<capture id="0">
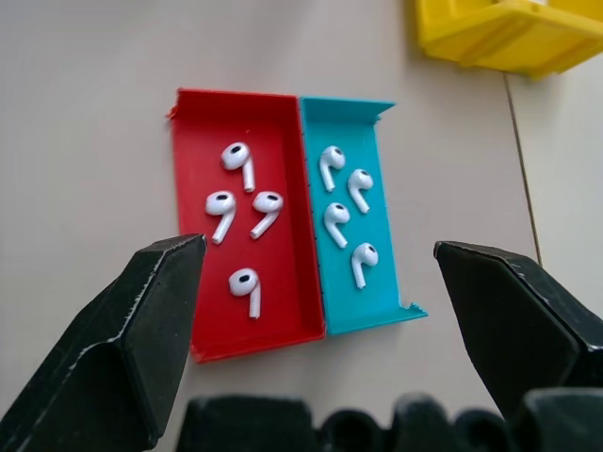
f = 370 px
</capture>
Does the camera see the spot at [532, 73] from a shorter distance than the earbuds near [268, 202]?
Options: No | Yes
No
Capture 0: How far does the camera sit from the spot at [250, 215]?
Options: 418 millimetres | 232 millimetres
232 millimetres
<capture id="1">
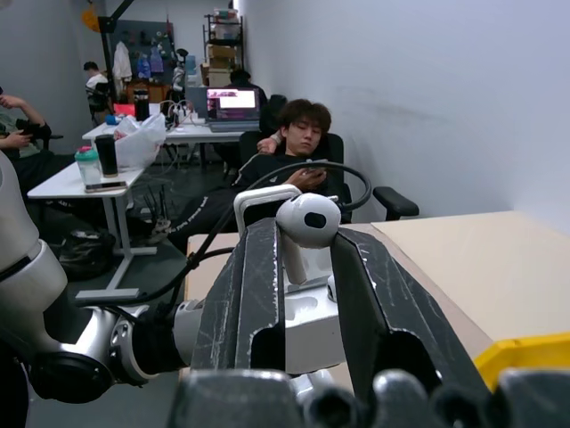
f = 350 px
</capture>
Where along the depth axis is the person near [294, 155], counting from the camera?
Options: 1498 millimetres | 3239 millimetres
1498 millimetres
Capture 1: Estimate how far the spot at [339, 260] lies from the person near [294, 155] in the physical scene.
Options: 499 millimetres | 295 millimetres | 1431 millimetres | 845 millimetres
1431 millimetres
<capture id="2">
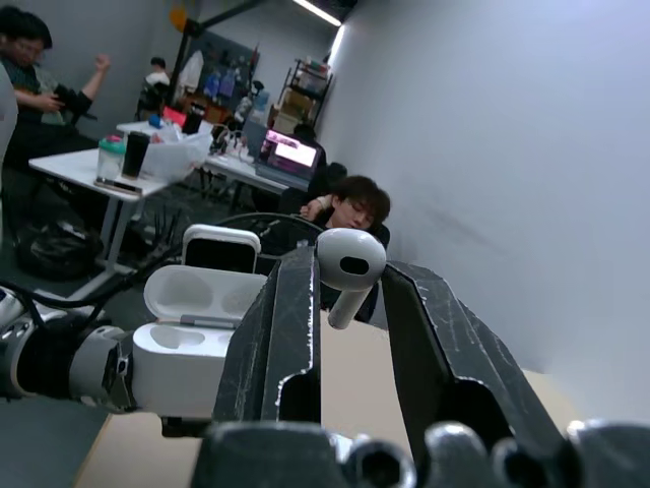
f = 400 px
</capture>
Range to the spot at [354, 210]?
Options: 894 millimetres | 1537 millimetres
1537 millimetres
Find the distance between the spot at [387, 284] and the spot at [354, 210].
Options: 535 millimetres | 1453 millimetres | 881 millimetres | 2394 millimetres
1453 millimetres
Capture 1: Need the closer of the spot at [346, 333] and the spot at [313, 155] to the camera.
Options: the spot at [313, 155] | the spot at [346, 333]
the spot at [346, 333]
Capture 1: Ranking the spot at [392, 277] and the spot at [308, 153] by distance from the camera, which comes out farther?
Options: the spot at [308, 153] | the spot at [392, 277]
the spot at [308, 153]
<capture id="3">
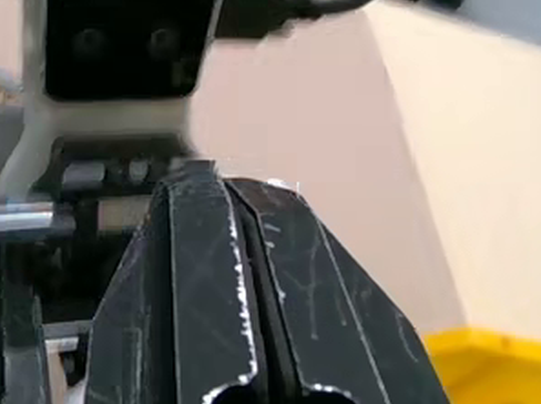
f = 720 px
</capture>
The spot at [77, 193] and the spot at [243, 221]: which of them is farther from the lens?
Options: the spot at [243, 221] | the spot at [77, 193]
the spot at [77, 193]
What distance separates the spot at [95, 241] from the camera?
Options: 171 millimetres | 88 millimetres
171 millimetres
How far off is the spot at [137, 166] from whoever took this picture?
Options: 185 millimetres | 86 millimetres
185 millimetres
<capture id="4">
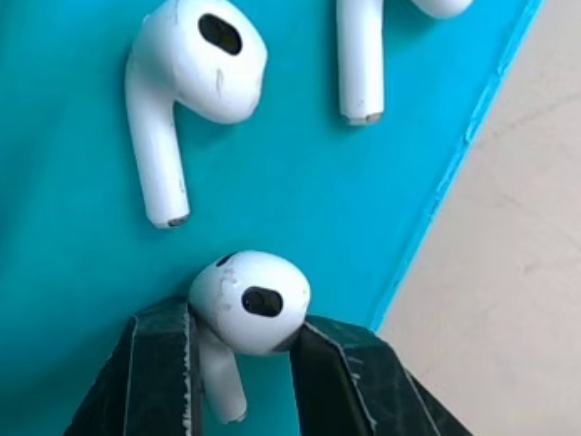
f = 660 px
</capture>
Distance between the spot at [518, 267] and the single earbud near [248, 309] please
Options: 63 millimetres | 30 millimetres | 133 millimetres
63 millimetres
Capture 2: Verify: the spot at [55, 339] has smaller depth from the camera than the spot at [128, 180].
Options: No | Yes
Yes
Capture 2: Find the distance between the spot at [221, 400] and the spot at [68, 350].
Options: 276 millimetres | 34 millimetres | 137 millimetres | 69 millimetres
276 millimetres
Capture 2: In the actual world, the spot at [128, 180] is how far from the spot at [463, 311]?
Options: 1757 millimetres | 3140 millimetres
1757 millimetres
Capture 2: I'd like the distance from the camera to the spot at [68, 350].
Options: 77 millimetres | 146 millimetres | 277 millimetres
277 millimetres
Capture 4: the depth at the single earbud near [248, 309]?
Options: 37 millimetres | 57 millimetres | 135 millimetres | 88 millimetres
88 millimetres
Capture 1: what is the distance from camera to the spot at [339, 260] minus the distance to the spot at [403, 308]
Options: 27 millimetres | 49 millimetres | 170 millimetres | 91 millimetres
27 millimetres
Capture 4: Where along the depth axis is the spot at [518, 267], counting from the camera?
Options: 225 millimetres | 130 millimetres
130 millimetres
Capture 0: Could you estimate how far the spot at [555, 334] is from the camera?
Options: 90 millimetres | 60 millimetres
60 millimetres
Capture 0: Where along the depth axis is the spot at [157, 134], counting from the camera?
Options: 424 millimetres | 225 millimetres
225 millimetres
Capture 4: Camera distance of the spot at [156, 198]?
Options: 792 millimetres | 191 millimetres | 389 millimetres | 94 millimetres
94 millimetres
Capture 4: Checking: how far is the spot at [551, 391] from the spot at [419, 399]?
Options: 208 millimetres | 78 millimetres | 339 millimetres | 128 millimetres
78 millimetres
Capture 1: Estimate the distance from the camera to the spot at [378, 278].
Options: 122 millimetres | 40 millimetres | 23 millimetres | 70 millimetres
70 millimetres
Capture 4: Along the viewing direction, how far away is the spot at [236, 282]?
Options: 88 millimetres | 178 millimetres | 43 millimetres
88 millimetres
